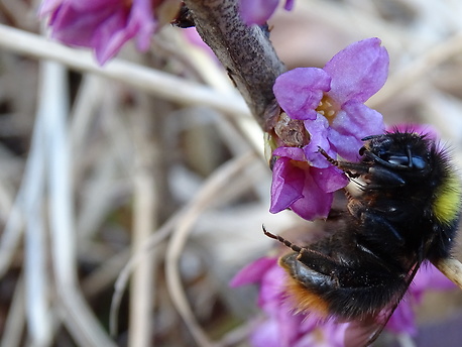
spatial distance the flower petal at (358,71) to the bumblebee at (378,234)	15 millimeters
